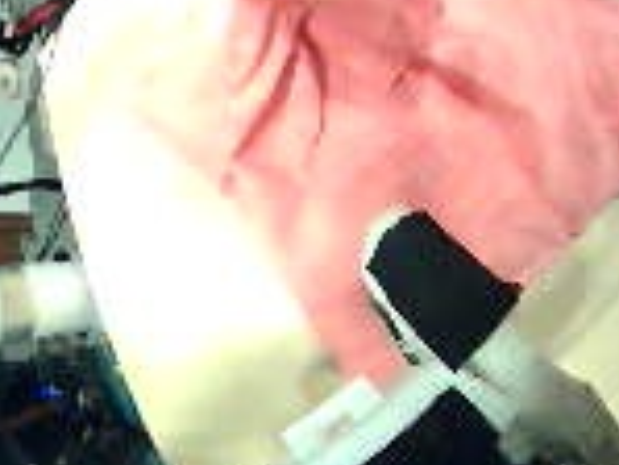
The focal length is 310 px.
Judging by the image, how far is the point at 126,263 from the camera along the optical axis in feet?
0.989

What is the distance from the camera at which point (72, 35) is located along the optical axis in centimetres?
31.9

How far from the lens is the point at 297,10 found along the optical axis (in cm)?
13.3

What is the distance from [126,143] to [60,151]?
0.153 meters

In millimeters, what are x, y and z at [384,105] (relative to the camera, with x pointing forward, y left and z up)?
(177, -46, 71)

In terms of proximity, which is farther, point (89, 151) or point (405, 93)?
point (89, 151)

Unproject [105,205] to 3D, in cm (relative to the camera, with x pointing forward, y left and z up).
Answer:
(30.7, 22.8, 2.3)

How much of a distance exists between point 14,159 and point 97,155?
1.743 meters

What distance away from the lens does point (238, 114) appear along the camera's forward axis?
155mm

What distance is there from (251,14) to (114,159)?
0.259 m

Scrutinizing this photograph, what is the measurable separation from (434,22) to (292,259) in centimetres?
16.3

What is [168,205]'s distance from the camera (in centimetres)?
27.8

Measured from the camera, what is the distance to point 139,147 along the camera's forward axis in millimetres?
285

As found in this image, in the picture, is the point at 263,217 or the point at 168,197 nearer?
the point at 263,217

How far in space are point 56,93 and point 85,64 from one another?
8.4 centimetres

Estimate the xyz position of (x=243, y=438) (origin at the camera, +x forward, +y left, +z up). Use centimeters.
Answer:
(27.2, 4.8, -19.5)

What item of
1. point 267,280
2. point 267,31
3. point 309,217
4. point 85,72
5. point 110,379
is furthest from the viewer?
point 110,379

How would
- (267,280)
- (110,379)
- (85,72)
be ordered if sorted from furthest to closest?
(110,379) > (85,72) > (267,280)

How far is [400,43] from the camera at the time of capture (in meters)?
0.159

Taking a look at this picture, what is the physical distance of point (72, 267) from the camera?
1.103ft

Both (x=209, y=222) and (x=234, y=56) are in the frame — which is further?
(x=209, y=222)

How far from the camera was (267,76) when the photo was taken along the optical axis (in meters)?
0.146

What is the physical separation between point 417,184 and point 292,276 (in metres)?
0.088
